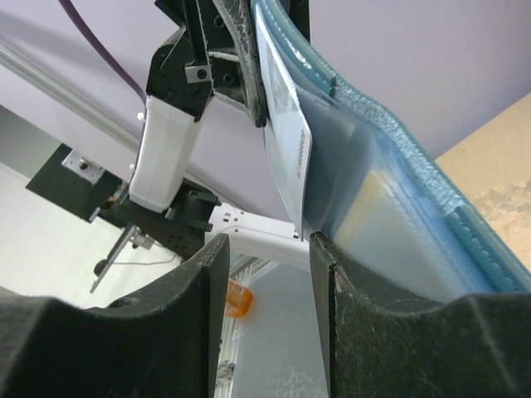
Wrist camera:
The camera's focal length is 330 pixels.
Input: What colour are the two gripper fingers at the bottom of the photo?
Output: Black
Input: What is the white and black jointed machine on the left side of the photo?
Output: A robot arm
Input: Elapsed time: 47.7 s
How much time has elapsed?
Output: 47.7 s
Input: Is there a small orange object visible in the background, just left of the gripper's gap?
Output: Yes
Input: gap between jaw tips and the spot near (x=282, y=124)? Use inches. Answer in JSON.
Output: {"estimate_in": 2.2}
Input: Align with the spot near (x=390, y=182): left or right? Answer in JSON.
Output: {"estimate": "right"}
